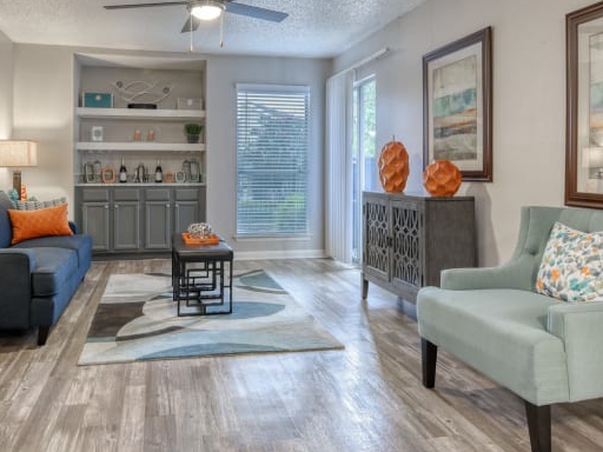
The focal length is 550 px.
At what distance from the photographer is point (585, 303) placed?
2249mm

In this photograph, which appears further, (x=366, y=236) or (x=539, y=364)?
(x=366, y=236)

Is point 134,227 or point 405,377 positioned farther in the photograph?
point 134,227

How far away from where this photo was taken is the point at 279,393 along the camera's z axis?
2780mm

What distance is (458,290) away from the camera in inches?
115

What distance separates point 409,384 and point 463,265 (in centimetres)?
123

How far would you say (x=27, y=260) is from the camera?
328 cm

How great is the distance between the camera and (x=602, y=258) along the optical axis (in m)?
2.46

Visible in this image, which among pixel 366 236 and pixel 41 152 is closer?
pixel 366 236

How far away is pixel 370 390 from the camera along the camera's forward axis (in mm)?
2852

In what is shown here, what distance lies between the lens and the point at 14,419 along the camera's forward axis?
2.41 m

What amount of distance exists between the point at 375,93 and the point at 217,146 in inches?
78.8

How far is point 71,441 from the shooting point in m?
2.24

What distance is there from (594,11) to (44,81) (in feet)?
17.6

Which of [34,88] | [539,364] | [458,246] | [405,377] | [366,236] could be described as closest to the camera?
[539,364]

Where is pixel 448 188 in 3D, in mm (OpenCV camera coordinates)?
(997, -272, 3842)

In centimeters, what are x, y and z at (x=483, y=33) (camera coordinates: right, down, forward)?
(122, -131, 366)

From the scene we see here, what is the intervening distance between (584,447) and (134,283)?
12.6 ft

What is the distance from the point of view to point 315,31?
530 centimetres

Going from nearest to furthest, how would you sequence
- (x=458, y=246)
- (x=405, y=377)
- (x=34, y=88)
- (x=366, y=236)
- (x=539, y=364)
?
1. (x=539, y=364)
2. (x=405, y=377)
3. (x=458, y=246)
4. (x=366, y=236)
5. (x=34, y=88)

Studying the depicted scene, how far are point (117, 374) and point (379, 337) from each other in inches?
65.7

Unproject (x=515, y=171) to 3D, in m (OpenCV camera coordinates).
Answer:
(1.32, -0.36, 3.50)

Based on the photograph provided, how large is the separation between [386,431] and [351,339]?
4.05ft
